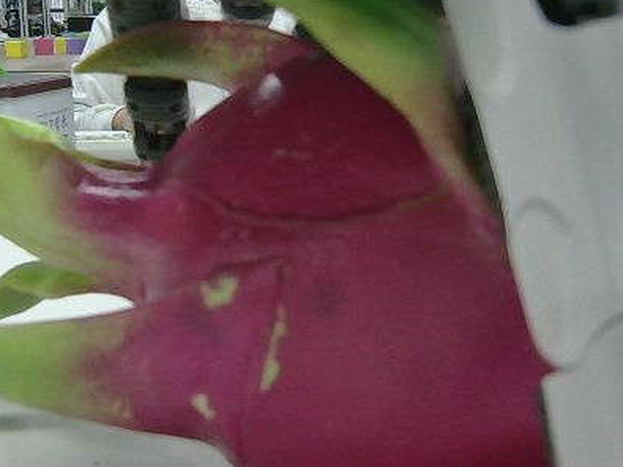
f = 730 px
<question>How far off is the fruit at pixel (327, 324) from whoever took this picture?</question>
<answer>9.9 cm</answer>
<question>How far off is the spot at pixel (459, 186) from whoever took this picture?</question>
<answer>9.1 cm</answer>
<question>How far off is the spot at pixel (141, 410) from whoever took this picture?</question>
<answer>11.2 cm</answer>
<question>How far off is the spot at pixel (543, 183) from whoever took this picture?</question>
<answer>7.1 cm</answer>
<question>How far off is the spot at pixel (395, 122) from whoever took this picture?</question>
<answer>9.5 cm</answer>
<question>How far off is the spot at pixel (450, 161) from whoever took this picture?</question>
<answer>8.8 cm</answer>
